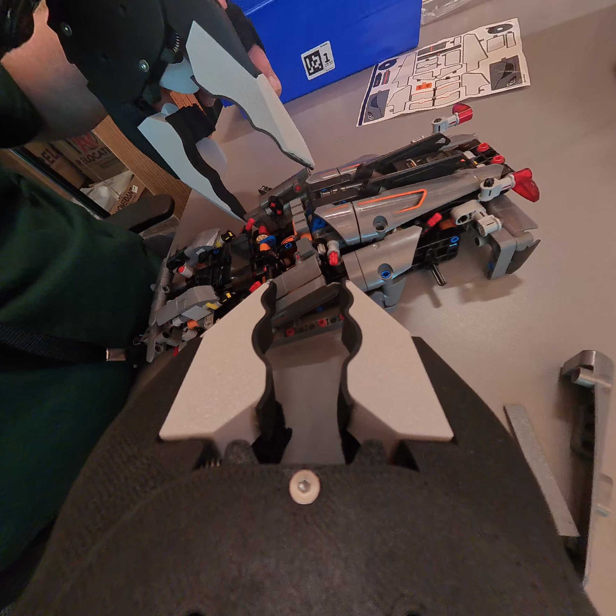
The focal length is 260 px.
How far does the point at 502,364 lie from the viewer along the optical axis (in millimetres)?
140

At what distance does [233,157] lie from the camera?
0.37 metres

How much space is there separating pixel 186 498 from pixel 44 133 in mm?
415

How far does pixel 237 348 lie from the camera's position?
87 mm

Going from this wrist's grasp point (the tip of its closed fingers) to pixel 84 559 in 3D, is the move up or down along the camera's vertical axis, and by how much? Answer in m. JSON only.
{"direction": "down", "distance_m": 0.057}

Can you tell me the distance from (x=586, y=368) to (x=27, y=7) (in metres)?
0.28

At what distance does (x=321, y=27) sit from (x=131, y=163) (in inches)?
20.09

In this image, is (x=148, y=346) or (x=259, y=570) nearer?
(x=259, y=570)

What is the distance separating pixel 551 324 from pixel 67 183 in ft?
3.02

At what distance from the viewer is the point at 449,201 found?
0.471ft

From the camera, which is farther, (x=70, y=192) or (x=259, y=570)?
(x=70, y=192)

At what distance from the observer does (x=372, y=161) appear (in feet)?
0.52

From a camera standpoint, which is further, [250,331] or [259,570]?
[250,331]

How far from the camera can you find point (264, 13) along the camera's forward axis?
0.31 metres

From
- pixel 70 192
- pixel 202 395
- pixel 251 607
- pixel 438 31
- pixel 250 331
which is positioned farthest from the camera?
pixel 70 192

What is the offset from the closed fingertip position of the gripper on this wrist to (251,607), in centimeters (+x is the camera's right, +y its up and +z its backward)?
(-0.9, -5.7, 11.6)

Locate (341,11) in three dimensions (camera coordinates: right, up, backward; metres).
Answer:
(0.040, 0.357, -0.311)

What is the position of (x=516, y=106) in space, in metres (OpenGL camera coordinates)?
(0.185, 0.179, -0.229)

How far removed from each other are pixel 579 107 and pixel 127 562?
1.164 ft

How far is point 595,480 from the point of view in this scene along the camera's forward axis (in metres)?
0.10

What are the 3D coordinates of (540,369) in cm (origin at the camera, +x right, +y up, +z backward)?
(12.0, -3.2, -13.3)

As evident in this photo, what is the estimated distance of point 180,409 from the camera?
0.221 feet

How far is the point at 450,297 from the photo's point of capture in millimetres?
167

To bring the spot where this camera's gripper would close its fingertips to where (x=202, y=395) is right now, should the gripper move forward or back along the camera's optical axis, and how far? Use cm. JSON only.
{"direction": "back", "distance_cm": 8.1}

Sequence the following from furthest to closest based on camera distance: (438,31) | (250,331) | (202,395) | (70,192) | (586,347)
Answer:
(70,192)
(438,31)
(586,347)
(250,331)
(202,395)

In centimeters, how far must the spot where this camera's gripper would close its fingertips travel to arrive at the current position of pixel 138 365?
17.6
